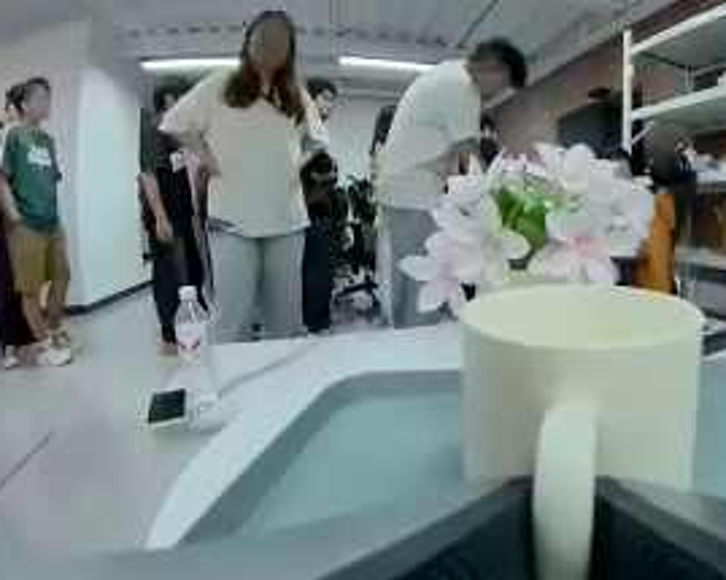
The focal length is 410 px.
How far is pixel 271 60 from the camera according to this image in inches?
68.78

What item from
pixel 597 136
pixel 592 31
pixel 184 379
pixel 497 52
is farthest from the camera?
pixel 592 31

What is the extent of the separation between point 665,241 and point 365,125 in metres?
5.881

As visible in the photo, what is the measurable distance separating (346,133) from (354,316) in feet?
11.891

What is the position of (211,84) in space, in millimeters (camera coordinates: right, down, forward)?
(-705, -854, 1784)

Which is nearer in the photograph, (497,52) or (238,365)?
(238,365)

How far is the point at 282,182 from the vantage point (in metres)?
1.849

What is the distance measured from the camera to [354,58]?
498.6 cm

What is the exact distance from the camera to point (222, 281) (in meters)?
1.786

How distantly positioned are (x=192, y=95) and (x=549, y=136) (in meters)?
4.522

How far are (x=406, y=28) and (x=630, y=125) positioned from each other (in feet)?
11.690

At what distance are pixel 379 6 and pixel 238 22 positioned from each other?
5.770 ft

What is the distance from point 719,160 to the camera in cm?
166.7

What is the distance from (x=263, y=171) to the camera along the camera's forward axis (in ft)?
5.930

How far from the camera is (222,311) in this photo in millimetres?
1796

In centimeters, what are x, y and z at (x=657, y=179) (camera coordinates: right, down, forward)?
(144.4, -58.9, 165.4)

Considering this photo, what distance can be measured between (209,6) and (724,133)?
527.0 centimetres

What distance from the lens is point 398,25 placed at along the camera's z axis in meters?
4.611

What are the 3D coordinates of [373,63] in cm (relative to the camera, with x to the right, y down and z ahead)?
(-3.6, -285.6, 501.2)

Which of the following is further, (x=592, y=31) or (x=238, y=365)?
(x=592, y=31)

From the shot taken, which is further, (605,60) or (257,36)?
(605,60)

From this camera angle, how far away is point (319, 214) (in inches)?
117.63

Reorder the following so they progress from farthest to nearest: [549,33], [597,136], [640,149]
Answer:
[549,33], [597,136], [640,149]
